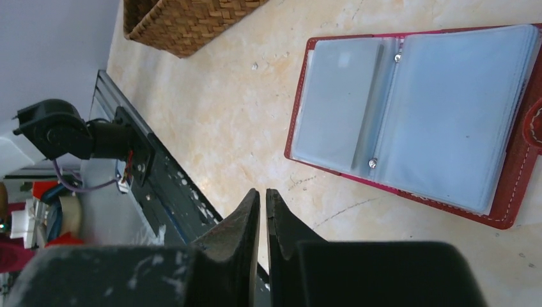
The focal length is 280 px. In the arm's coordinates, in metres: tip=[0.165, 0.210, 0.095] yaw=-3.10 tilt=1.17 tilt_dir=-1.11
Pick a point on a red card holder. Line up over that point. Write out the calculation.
Red card holder: pixel (524, 148)
Where the gripper would land: (342, 192)
Gap right in the picture ≈ 0.105 m
Gap up in the picture ≈ 0.022 m
Picture right, in the arm's axes = (cos(yaw), sin(yaw)) = (cos(-3.10), sin(-3.10)) = (-0.999, -0.042)
Picture up, in the arm's axes = (-sin(yaw), cos(yaw)) = (0.042, -0.999)
Move = gap right · picture right + gap up · picture up = 0.105 · (-0.999, -0.042) + 0.022 · (0.042, -0.999) = (-0.104, -0.026) m
Goal = tip + move = (0.165, 0.210) + (-0.104, -0.026) = (0.061, 0.184) m
Length of the move = √((-0.104)² + (-0.026)²) = 0.107 m
Already lined up (within 0.02 m)? 0.107 ≥ 0.02, so no
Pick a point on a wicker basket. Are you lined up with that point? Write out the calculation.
Wicker basket: pixel (172, 25)
Where the gripper would land: (342, 192)
Gap right in the picture ≈ -0.167 m
Gap up in the picture ≈ 0.181 m
Picture right, in the arm's axes = (cos(yaw), sin(yaw)) = (cos(-3.10), sin(-3.10)) = (-0.999, -0.042)
Picture up, in the arm's axes = (-sin(yaw), cos(yaw)) = (0.042, -0.999)
Move = gap right · picture right + gap up · picture up = -0.167 · (-0.999, -0.042) + 0.181 · (0.042, -0.999) = (0.174, -0.174) m
Goal = tip + move = (0.165, 0.210) + (0.174, -0.174) = (0.339, 0.036) m
Length of the move = √(0.174² + (-0.174)²) = 0.246 m
Lined up (within 0.02 m)? 0.246 ≥ 0.02, so no
